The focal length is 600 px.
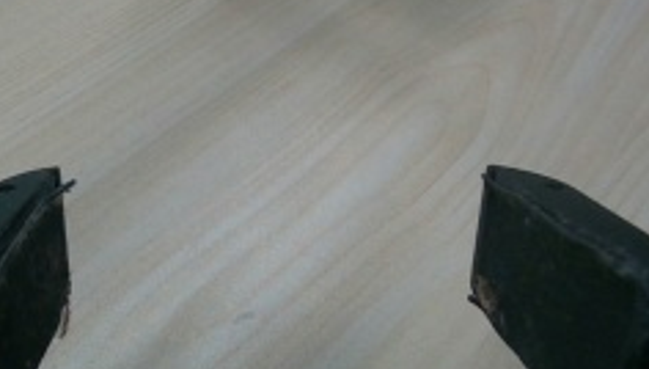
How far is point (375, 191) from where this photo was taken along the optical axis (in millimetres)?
155

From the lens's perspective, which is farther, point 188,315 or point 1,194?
point 188,315

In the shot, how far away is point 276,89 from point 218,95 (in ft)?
0.055

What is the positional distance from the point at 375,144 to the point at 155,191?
6.0 cm

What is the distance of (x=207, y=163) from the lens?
151 millimetres

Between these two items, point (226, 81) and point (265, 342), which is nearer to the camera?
point (265, 342)

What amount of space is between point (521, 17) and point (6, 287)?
186 mm

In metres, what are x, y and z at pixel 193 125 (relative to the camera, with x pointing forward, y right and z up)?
(0.157, -0.035, 0.016)

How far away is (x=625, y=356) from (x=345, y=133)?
4.00 inches

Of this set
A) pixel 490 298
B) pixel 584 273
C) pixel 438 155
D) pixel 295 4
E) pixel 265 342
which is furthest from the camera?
pixel 295 4

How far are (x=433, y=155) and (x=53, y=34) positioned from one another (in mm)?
117

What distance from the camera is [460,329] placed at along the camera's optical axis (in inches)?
5.40

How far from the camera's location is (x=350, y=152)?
0.528ft

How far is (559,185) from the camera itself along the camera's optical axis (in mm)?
94

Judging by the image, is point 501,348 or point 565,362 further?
point 501,348

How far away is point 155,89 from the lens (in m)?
0.163

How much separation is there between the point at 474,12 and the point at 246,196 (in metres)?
0.107

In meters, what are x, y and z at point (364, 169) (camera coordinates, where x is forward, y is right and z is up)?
(0.158, 0.010, 0.004)

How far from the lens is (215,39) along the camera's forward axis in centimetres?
17.9

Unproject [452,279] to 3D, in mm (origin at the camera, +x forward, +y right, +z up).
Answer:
(144, 28, -22)

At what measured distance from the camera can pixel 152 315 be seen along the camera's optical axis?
12.5 cm

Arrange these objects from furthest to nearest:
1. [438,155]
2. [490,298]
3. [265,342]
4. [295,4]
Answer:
[295,4]
[438,155]
[265,342]
[490,298]

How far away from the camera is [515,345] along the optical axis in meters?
0.093
